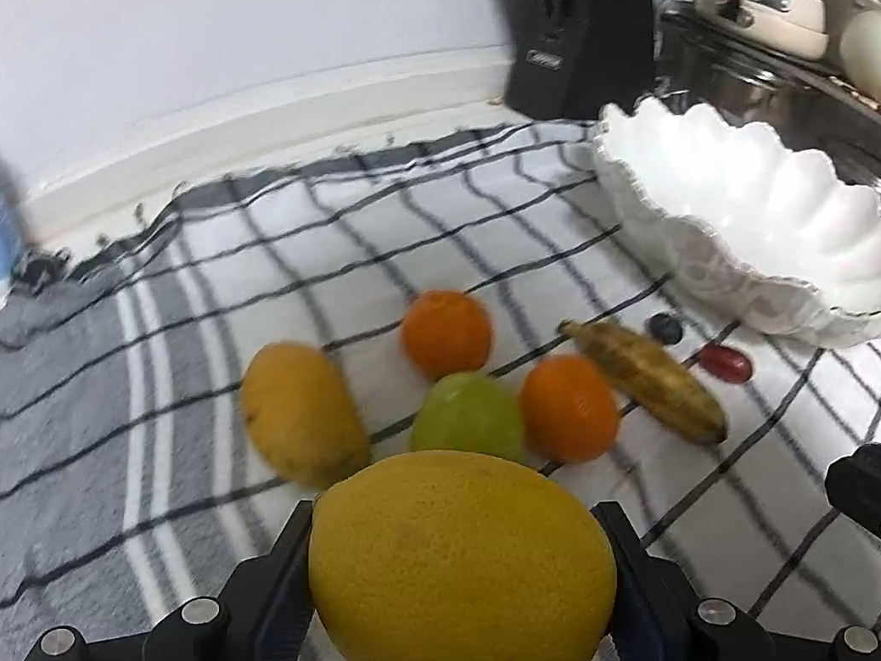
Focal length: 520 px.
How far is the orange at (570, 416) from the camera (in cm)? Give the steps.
Real span ≈ 4.6 cm
Edge pixels: (557, 355), (581, 461)
Apparent span = √((581 - 557)² + (461 - 355)²) = 109 px
Depth = focal length · real span / apparent span = 520 · 4.6 / 109 = 21.9 cm
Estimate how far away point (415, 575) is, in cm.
7.7
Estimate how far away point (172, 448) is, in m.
0.224
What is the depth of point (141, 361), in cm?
25.8
